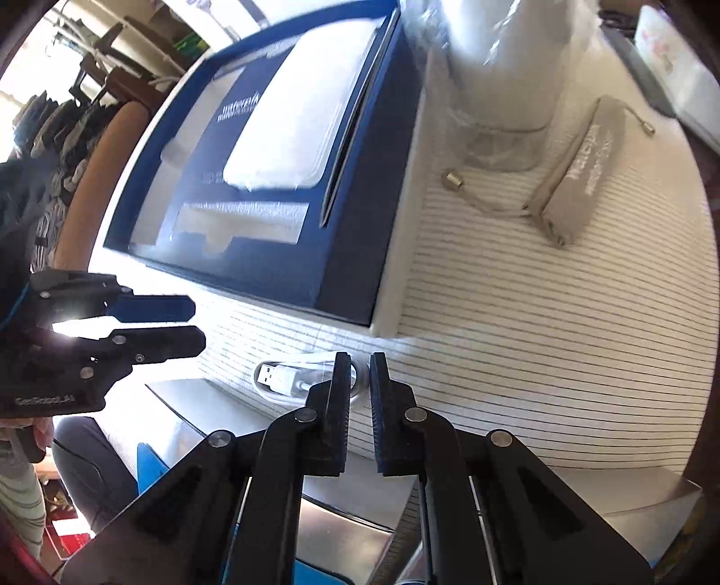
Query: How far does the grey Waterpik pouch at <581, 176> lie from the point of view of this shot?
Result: 10.0 cm.
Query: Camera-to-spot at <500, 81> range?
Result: 7.3 cm.
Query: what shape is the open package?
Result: rectangular
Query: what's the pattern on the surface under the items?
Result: thin dark stripes on white
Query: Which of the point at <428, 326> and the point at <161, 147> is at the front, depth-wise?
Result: The point at <428, 326>.
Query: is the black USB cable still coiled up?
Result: it's coiled, but it's white, not black
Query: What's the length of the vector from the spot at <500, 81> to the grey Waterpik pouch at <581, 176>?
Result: 7.0 cm.
